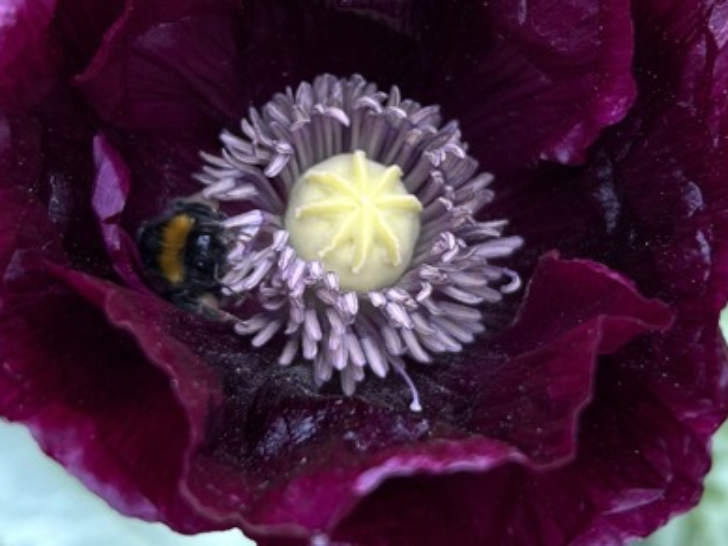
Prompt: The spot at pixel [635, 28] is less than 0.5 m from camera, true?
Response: yep

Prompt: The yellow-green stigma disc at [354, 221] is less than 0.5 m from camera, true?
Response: yep

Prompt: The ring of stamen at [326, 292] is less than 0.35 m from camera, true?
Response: yep

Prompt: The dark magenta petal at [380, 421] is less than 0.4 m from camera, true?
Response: yep

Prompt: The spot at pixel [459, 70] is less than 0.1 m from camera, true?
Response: nope

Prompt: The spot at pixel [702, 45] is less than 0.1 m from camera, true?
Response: nope

